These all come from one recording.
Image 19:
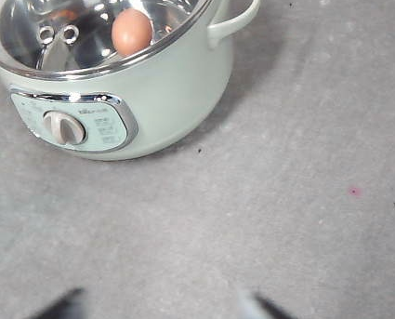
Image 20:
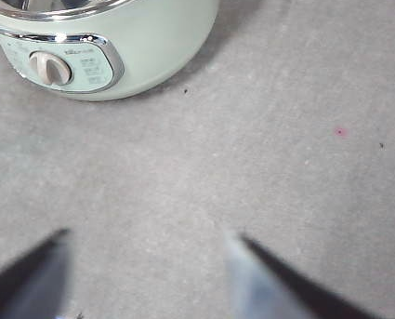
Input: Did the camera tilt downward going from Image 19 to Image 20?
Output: Yes.
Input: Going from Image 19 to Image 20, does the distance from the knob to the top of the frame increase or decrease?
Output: Decrease.
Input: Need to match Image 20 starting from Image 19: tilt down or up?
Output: Down.
